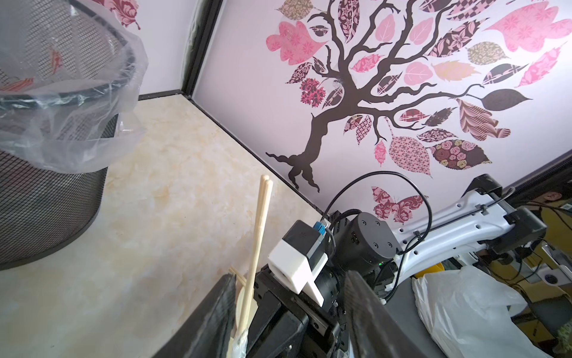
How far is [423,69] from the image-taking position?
53.4 centimetres

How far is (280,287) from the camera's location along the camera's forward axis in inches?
8.61

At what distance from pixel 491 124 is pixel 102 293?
894 mm

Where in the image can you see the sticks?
(258, 247)

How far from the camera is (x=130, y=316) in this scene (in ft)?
0.97

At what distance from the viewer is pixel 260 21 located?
61.9 centimetres

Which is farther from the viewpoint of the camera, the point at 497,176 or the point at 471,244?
the point at 497,176

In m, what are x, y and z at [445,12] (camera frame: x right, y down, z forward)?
(0.376, -0.357, 0.477)

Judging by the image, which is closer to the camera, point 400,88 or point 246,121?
point 400,88

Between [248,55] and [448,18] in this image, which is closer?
[448,18]

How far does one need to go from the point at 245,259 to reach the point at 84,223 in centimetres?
28.5

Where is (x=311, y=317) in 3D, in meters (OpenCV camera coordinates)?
(0.023, 0.138, 0.202)

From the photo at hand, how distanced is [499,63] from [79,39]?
2.668ft

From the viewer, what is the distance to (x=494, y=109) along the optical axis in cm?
51.8

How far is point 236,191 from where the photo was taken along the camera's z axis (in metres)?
0.57

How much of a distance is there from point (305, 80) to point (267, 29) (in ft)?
0.61

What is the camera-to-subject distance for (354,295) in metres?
0.08

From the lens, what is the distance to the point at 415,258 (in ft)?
0.97
